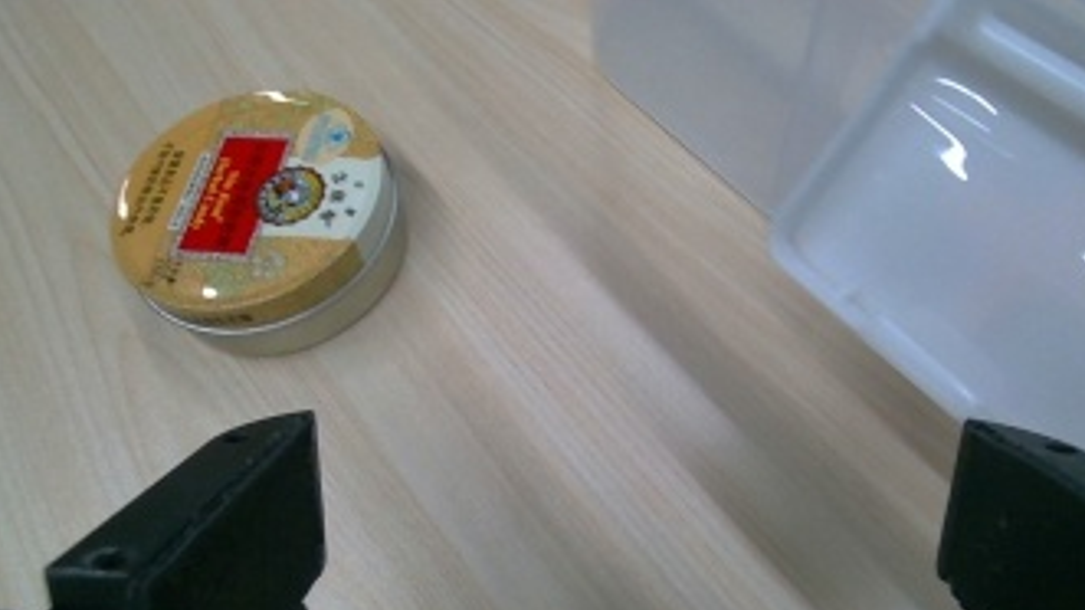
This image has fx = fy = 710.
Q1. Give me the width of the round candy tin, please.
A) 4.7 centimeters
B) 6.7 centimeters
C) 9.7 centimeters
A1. B

